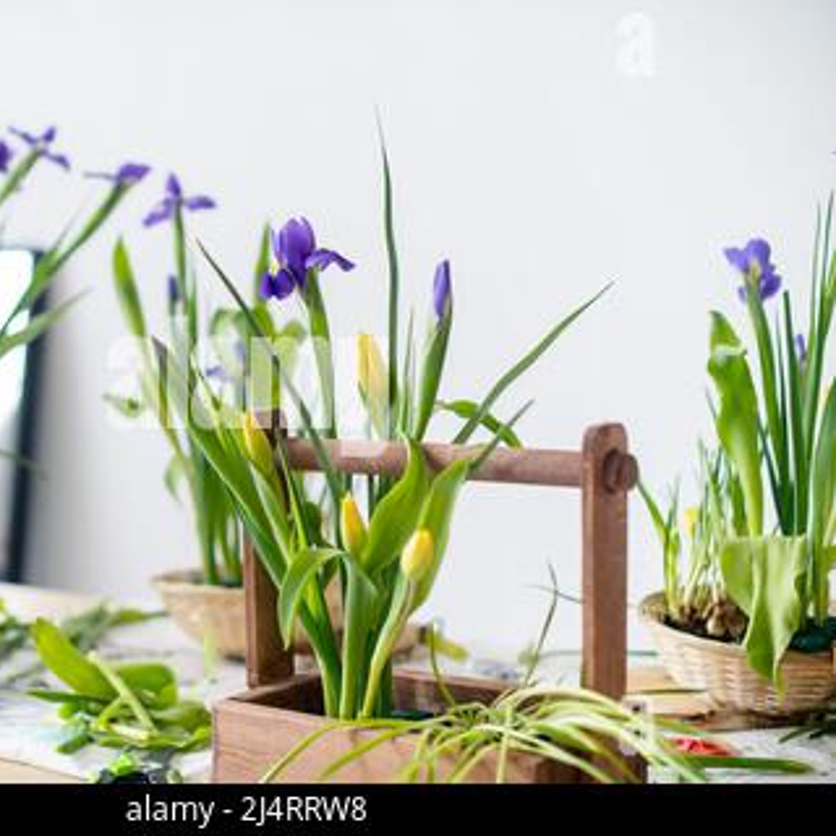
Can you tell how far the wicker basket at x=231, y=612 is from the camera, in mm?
Roughly 2085 millimeters
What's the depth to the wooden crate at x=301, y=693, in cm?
Roughly 164.9 centimeters
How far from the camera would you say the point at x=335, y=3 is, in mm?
Roughly 2678 millimeters
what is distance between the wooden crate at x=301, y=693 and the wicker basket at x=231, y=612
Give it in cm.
Roughly 44.0 centimeters
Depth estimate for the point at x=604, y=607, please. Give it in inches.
Roughly 59.4 inches
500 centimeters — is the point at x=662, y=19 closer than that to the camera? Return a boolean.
True
